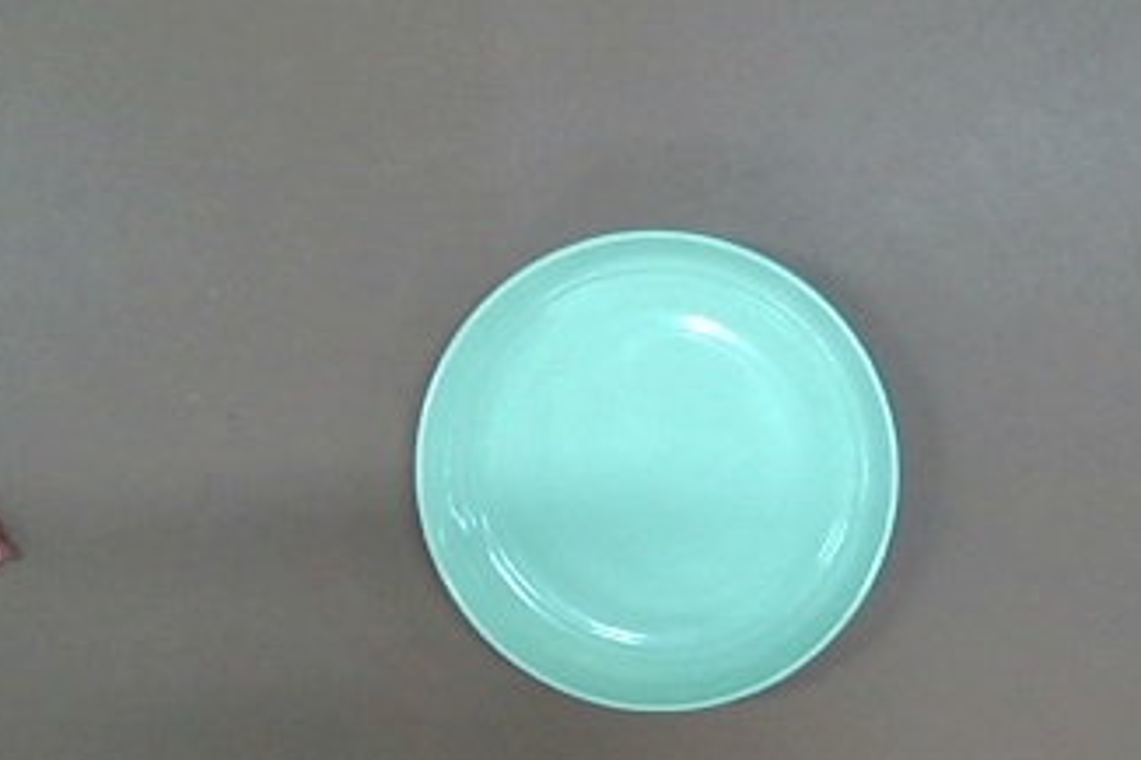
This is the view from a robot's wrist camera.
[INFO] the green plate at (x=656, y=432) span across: 19.7 centimetres
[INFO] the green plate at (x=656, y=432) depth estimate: 57.4 centimetres
